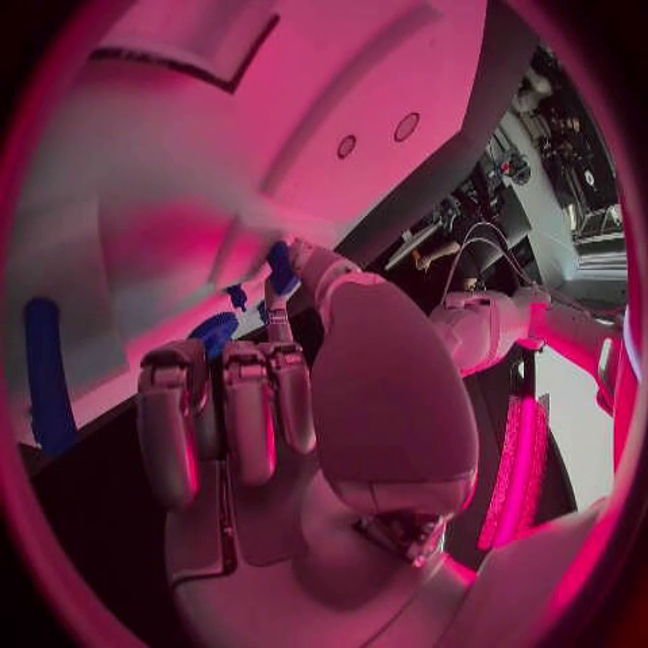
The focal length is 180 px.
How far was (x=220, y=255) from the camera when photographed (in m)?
0.099

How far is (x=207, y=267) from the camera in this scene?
100 millimetres

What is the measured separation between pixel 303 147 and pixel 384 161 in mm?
78

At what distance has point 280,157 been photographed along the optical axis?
0.071m

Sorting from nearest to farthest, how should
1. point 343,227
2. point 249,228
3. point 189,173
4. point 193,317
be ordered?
point 189,173 → point 249,228 → point 193,317 → point 343,227

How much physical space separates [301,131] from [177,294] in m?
0.104

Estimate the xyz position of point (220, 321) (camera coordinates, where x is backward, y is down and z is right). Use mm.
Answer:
(-164, -1, -97)

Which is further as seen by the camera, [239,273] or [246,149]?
[239,273]

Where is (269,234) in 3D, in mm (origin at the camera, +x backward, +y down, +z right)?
(-112, -47, -33)

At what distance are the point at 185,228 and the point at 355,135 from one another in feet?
0.302

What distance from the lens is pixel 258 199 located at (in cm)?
8.5

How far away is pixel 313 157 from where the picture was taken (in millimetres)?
75

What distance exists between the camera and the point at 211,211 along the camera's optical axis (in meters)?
0.071

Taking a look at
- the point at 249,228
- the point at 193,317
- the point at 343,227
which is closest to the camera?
the point at 249,228

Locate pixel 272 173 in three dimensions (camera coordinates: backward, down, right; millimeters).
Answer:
(-76, -59, -23)

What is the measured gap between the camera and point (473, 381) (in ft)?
5.822

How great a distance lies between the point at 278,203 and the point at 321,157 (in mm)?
32

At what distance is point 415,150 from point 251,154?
0.141m

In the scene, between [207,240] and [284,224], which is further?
[284,224]

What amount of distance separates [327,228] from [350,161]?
0.236 ft

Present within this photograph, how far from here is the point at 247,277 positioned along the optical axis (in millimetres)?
134

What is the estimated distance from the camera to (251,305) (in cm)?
21.2
